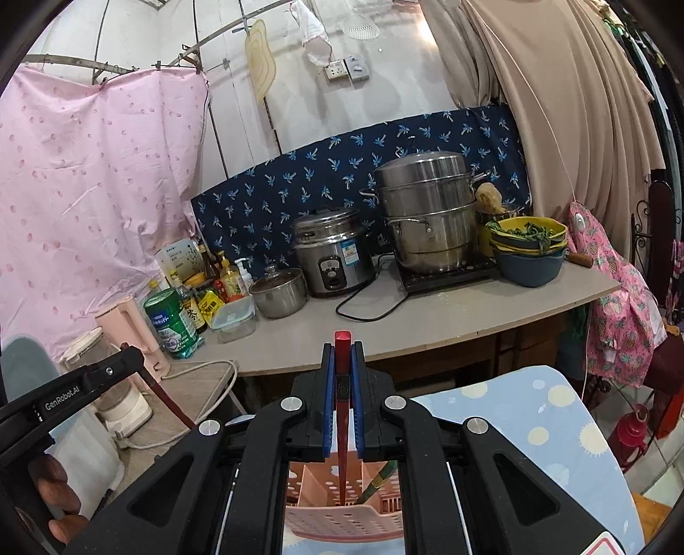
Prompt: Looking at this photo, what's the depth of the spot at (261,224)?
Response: 108.7 cm

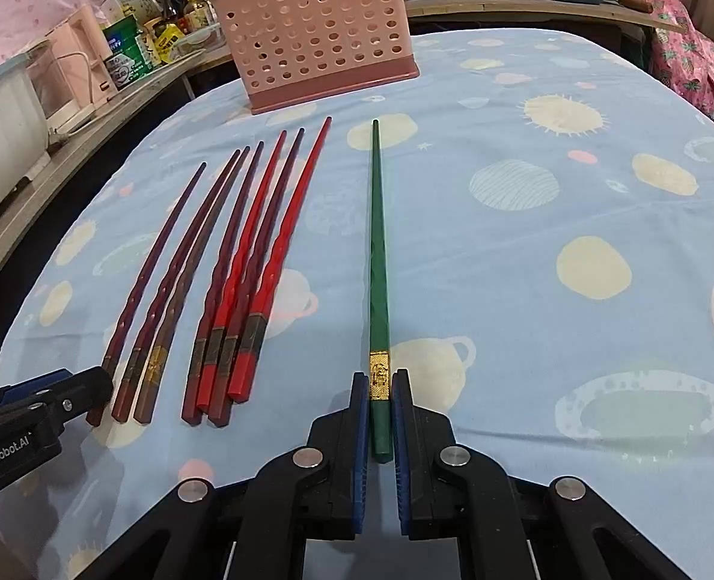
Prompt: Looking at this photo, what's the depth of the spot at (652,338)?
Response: 10.9 cm

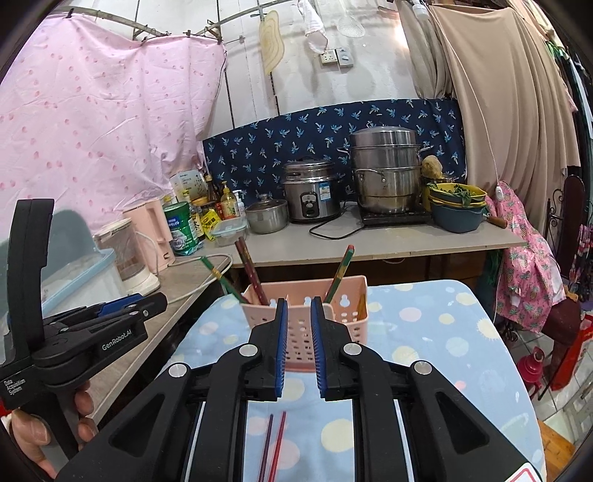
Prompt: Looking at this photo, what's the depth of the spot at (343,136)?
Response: 104.1 cm

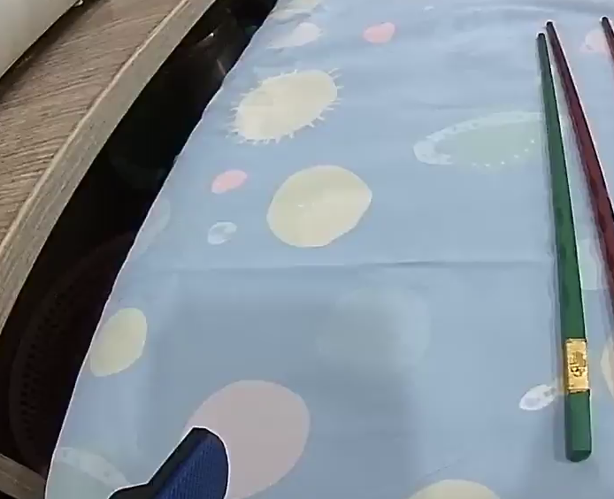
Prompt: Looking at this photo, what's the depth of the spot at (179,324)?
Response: 22.8 cm

